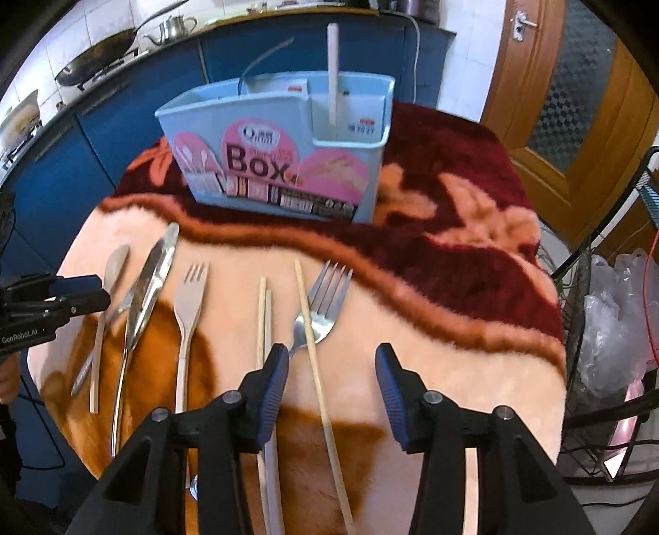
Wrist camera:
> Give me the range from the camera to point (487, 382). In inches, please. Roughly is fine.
Around 5 inches.
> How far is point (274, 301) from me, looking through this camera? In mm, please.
It's about 167 millimeters away.
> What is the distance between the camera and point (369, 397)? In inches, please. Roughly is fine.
Point (369, 397) sits about 5 inches away.
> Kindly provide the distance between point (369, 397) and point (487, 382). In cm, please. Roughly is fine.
8 centimeters or so.
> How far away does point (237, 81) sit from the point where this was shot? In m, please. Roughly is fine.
Point (237, 81) sits about 0.16 meters away.
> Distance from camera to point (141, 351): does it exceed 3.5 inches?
Yes.
